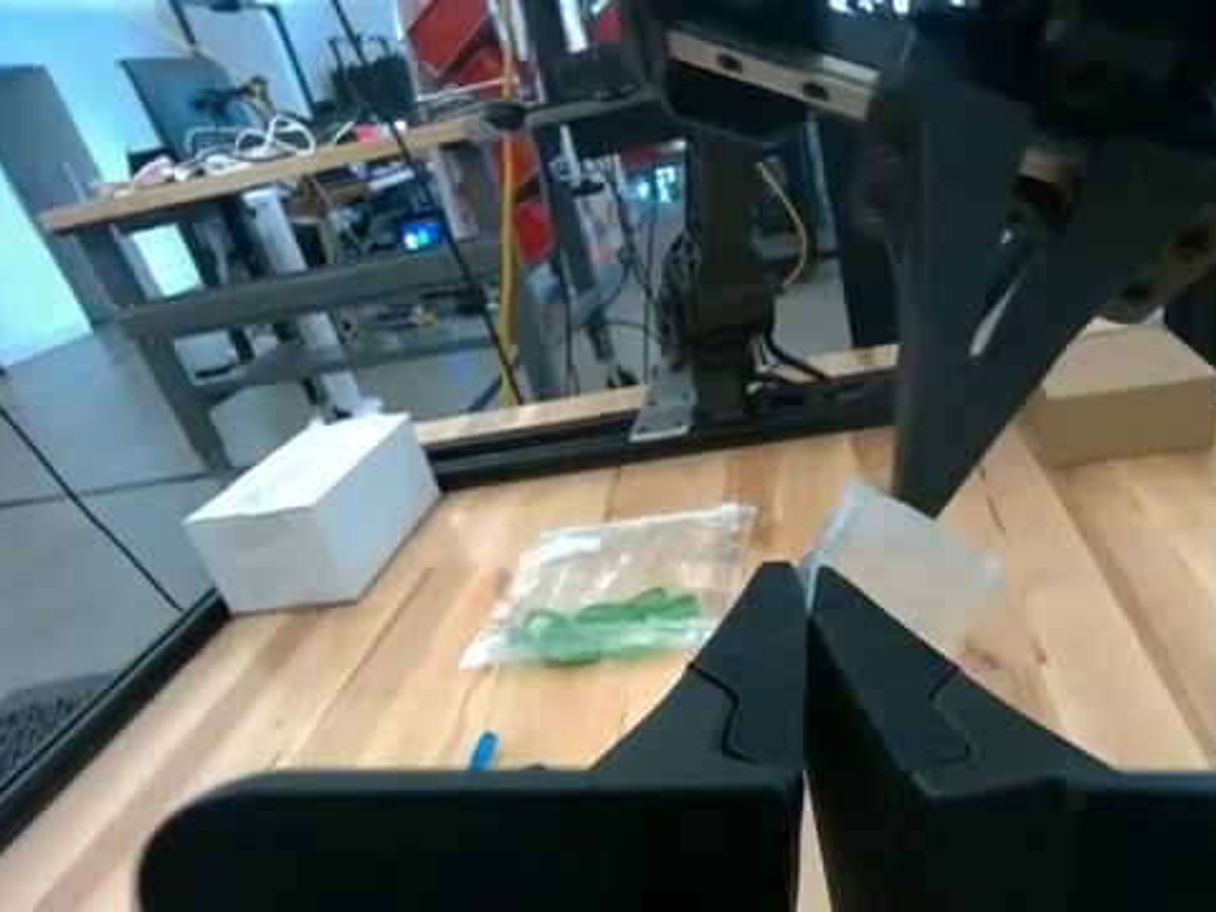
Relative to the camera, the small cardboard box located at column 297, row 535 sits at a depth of 56 cm.
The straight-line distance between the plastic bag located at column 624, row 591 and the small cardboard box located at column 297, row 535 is 23 cm.
